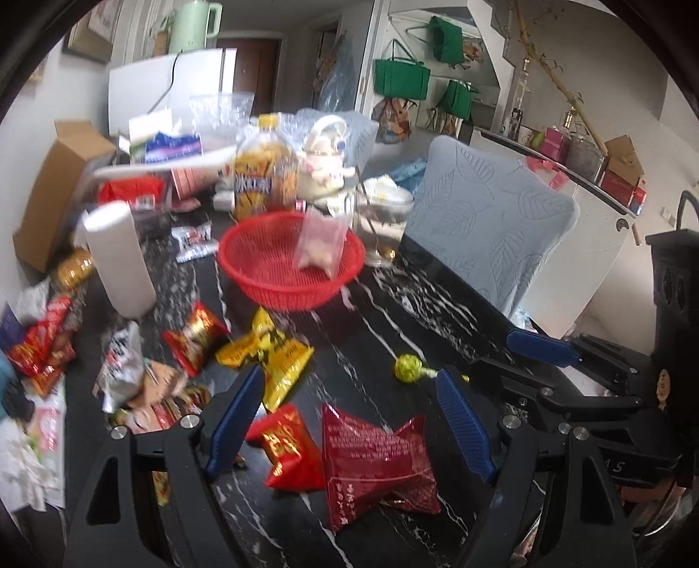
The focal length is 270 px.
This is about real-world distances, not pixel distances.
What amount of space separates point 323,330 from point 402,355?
92 mm

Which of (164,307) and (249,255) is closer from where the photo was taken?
(164,307)

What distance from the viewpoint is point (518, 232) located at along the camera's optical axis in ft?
1.760

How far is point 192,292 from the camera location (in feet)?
1.022

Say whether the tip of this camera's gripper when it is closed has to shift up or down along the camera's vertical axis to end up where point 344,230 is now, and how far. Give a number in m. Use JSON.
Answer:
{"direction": "up", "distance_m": 0.121}

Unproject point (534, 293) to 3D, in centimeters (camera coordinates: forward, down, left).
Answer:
(146.4, -1.4, -122.3)

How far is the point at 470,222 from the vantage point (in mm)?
619

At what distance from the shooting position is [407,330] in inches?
12.59

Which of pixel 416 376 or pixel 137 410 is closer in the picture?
pixel 137 410

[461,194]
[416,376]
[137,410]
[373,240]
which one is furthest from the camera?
[461,194]

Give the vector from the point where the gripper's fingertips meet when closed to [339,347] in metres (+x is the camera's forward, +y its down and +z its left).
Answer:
(0.156, 0.020, 0.010)

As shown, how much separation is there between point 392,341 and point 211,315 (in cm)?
20.2

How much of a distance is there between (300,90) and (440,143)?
114.03 inches

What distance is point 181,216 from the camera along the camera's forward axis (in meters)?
0.465

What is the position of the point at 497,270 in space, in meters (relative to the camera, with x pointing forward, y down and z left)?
(0.575, -0.061, -0.360)

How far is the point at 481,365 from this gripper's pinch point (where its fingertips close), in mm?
74

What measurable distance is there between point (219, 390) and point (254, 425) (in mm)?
54

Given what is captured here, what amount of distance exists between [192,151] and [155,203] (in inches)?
7.51

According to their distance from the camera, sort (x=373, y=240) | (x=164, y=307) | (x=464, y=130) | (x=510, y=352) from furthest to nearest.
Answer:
(x=464, y=130) > (x=373, y=240) > (x=510, y=352) > (x=164, y=307)

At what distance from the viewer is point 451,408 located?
0.093m

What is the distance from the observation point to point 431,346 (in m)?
0.304

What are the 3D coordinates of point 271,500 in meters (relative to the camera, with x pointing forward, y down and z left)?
(0.157, 0.158, 0.060)

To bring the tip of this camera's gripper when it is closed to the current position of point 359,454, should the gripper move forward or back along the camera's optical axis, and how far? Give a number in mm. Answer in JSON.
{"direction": "forward", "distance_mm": 23}

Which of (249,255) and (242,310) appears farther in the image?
(249,255)

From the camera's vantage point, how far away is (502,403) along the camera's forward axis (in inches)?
9.83

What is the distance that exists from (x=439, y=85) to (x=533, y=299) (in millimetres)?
1990

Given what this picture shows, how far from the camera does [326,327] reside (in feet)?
1.002
